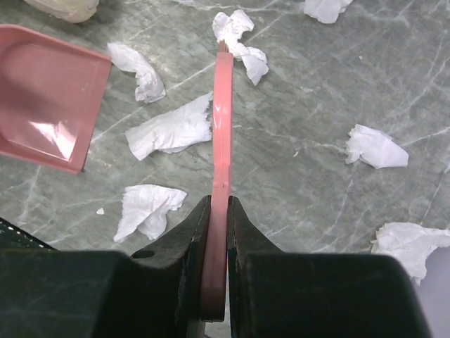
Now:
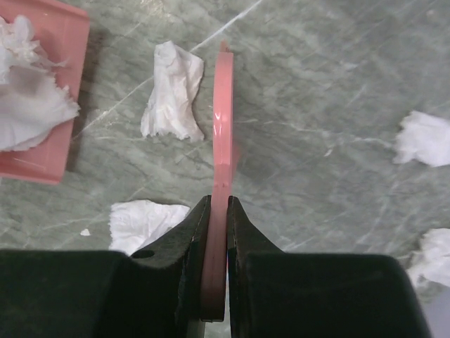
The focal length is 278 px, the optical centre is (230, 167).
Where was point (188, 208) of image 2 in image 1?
[185, 194]
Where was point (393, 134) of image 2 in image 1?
[344, 142]
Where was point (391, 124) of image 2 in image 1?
[343, 134]
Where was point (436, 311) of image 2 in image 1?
hidden
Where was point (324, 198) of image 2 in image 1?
[294, 192]
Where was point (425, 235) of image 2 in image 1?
[380, 229]
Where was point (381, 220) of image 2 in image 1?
[342, 213]
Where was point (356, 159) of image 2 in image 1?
[318, 160]
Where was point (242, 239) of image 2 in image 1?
on the gripper
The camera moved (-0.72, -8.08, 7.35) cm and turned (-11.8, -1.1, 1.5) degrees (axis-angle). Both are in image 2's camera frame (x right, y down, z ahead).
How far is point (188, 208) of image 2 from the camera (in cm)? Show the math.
Same point in image 1: (185, 194)
Lens distortion: small
Without the rotation = (185, 194) rotated by (11.8, 1.1, -1.5) degrees = (190, 138)
Shift in y = 138 - 208 = -70 px
Pixels from centre = 138 - 167 = -29 px
Depth = (focal length * move down - pixels from centre * move ahead) / shift = (278 * (-8.08) - (-29) * 7.35) / (-70) = (-2246.24 - (-213.15)) / (-70) = -2033.09 / (-70) = 29.0 cm
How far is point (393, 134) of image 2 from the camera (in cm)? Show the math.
Same point in image 1: (344, 142)
Lens distortion: small
Without the rotation = (344, 142) rotated by (11.8, 1.1, -1.5) degrees = (354, 79)
Shift in y = 79 - 134 = -55 px
Pixels from centre = 79 - 167 = -88 px
Depth = (focal length * move down - pixels from centre * move ahead) / shift = (278 * (-8.08) - (-88) * 7.35) / (-55) = (-2246.24 - (-646.8)) / (-55) = -1599.44 / (-55) = 29.1 cm
